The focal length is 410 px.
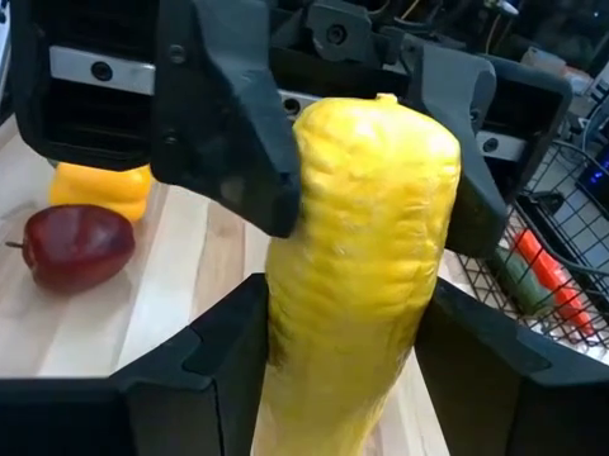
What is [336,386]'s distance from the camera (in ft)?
0.294

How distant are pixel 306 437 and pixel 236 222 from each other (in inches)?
14.05

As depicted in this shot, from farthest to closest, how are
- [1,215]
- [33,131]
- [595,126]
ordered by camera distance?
[595,126] > [1,215] > [33,131]

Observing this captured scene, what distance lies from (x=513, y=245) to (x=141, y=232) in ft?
1.491

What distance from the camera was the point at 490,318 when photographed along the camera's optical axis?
77 millimetres

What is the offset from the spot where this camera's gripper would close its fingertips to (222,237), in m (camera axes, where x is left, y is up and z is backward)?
(0.094, 0.008, -0.310)

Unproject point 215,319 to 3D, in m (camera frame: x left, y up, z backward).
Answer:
(0.017, -0.017, -0.078)

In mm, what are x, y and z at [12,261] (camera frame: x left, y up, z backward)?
(233, -27, -329)

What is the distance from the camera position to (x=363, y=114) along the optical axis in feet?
0.253

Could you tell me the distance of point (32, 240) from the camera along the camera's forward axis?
287 millimetres

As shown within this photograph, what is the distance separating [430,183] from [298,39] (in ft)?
0.297

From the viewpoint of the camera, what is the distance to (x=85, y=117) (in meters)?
0.137

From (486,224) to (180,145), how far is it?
3.46 inches

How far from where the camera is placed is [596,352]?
453 millimetres

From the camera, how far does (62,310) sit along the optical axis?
31.0cm

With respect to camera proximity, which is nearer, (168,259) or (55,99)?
(55,99)

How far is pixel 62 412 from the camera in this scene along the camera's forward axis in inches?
1.36

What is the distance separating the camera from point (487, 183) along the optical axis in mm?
91

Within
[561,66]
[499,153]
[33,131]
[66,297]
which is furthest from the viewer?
[561,66]

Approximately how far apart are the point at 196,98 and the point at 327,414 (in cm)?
9.0

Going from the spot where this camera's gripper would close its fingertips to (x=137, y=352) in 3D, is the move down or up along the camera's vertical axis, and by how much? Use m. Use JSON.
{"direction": "down", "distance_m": 0.074}

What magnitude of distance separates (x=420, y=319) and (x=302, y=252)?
3.3cm

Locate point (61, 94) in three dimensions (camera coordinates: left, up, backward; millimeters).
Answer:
(78, 43, -131)

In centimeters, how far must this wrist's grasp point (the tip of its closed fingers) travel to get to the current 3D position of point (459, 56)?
8.4

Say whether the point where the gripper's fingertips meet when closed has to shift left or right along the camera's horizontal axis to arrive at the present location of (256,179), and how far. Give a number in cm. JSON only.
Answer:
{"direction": "left", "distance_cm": 2.1}

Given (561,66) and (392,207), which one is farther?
(561,66)

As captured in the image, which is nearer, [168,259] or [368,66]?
[368,66]
